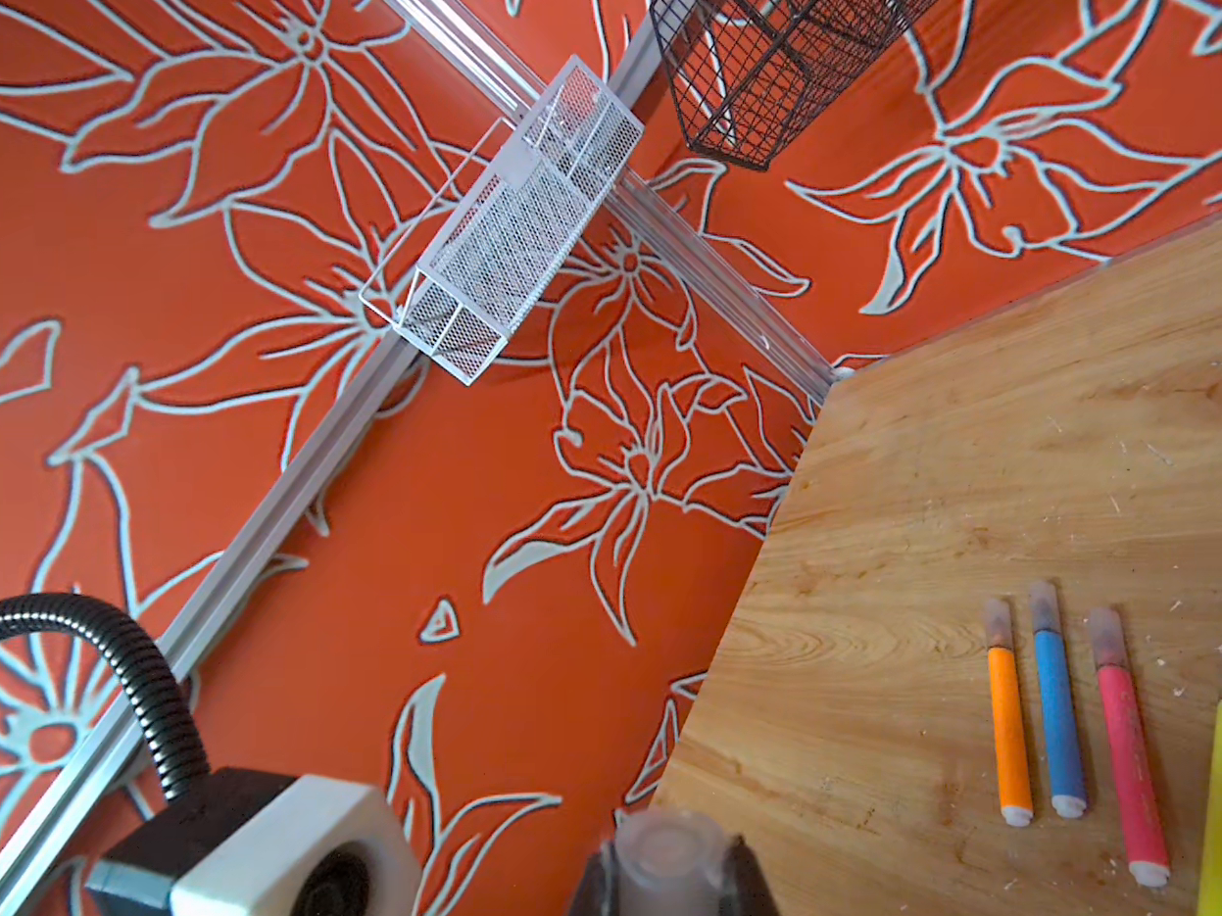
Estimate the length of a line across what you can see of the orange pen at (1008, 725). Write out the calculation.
True size ≈ 13.7 cm
Edge pixels: (997, 598), (1018, 825)
Size in the image = √((1018 - 997)² + (825 - 598)²) = 228 px
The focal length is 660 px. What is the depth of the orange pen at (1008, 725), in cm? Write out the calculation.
Depth = focal length × true size / size in the image = 660 × 13.7 / 228 = 39.7 cm
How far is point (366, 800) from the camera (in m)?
0.125
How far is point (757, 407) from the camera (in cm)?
83.4
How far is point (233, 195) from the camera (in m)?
0.584
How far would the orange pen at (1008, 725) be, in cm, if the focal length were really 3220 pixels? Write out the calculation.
Depth = focal length × true size / size in the image = 3220 × 13.7 / 228 = 193.5 cm
